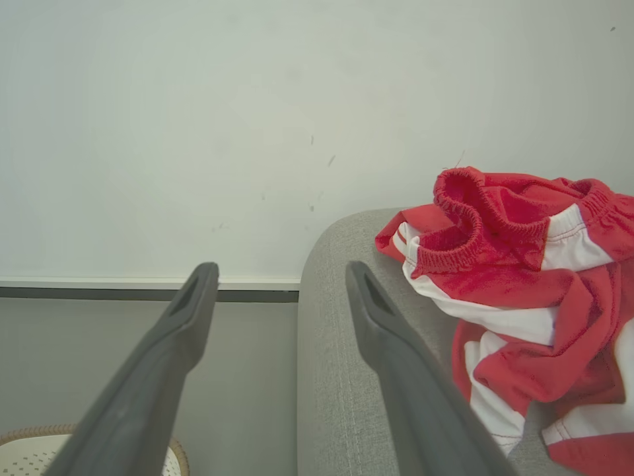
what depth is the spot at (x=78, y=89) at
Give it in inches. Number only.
18.7
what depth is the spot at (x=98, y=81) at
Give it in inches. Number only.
18.5
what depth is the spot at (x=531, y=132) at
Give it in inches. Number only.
20.6
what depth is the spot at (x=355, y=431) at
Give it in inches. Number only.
9.0
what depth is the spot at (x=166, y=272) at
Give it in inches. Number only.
26.6
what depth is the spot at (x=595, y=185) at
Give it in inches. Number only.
8.4
